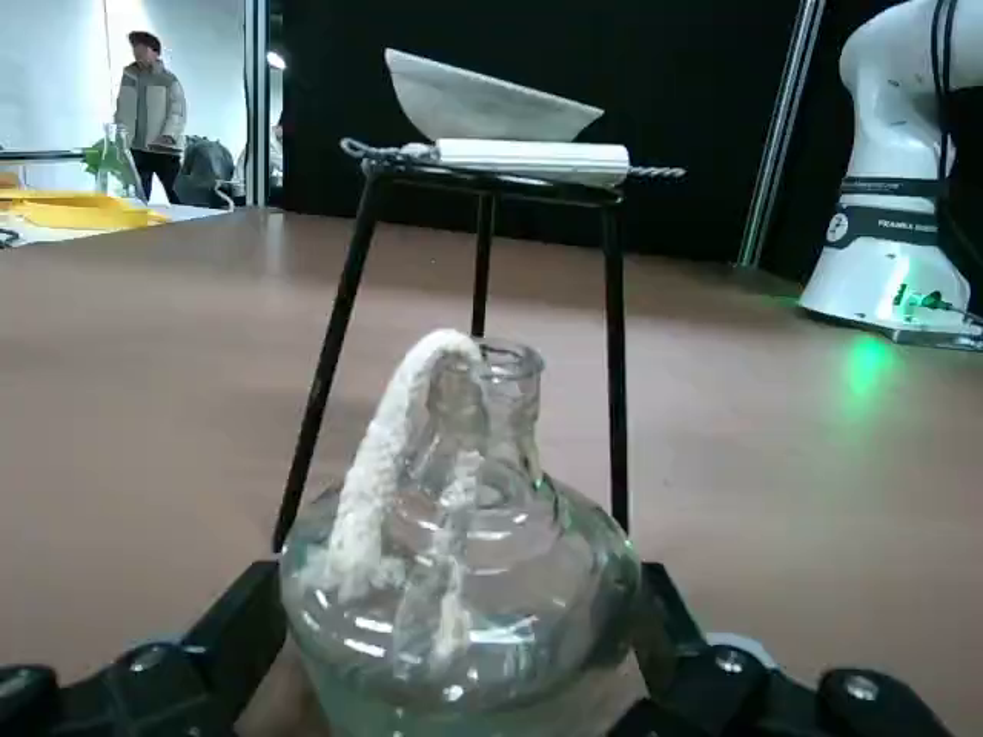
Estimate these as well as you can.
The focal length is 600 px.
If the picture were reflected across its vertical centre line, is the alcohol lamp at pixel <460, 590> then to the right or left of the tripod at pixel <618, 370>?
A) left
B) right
B)

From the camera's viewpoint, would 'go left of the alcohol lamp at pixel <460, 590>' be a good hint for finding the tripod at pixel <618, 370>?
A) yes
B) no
B)

